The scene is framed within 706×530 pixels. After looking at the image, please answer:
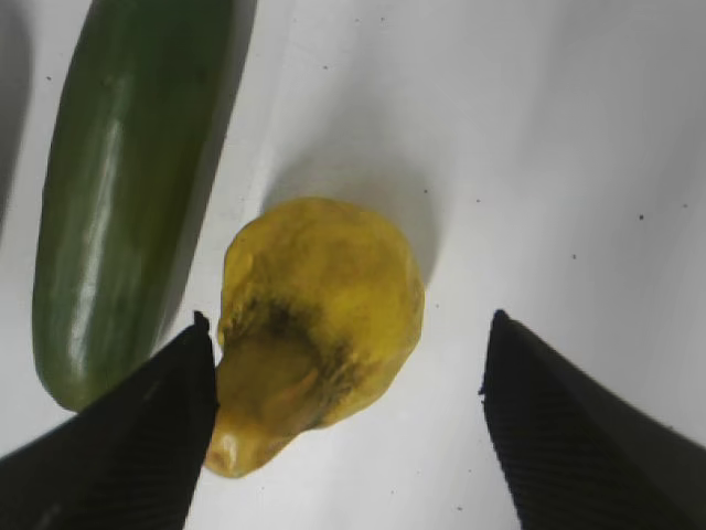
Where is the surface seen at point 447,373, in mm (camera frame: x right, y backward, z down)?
(37, -218, 52)

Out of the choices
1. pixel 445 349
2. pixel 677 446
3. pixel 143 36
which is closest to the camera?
pixel 677 446

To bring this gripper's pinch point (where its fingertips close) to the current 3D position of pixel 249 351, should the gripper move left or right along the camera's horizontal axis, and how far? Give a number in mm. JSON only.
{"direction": "left", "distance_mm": 27}

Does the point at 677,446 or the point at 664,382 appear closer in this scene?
the point at 677,446

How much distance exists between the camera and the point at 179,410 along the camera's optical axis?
9.7cm

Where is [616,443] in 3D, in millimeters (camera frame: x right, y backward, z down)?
(35, -74, 27)

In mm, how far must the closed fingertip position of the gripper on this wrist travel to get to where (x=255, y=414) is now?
32

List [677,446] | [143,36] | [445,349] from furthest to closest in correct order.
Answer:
[445,349] → [143,36] → [677,446]

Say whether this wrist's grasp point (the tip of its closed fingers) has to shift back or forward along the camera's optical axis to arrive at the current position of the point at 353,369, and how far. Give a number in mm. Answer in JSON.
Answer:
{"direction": "forward", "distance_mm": 37}

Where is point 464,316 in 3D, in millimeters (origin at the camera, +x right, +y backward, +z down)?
(43, -211, 28)

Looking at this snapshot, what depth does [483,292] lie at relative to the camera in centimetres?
20.7

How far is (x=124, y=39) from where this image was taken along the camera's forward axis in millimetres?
164

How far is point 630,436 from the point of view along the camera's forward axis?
0.248 feet

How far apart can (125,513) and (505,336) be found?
0.072 m

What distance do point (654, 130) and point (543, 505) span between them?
143 millimetres

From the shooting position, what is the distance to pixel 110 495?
0.071 m

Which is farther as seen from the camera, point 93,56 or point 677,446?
point 93,56

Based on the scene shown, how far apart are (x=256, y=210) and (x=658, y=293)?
0.152 metres

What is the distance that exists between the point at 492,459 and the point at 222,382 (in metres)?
0.136

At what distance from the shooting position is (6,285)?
233 mm

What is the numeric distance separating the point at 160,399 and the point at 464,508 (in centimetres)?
18.5

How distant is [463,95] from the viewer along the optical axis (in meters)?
0.191

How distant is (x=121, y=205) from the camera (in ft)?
0.568

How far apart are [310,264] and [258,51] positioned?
3.40 inches

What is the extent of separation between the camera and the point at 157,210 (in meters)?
0.178

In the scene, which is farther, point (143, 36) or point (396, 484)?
point (396, 484)

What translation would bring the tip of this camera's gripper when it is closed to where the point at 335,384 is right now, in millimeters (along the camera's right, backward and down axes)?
(-4, -34, 14)
